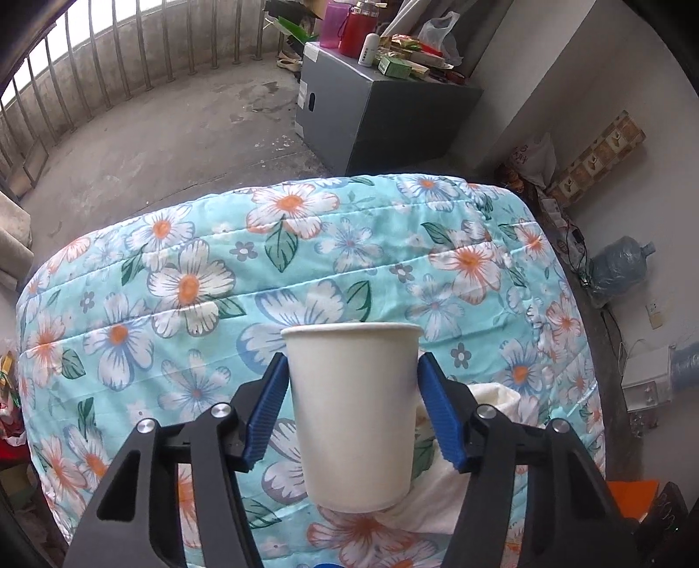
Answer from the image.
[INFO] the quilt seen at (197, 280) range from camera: 6in
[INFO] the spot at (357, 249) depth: 8in
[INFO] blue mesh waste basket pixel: Blue mesh waste basket not visible
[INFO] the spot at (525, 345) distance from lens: 8in
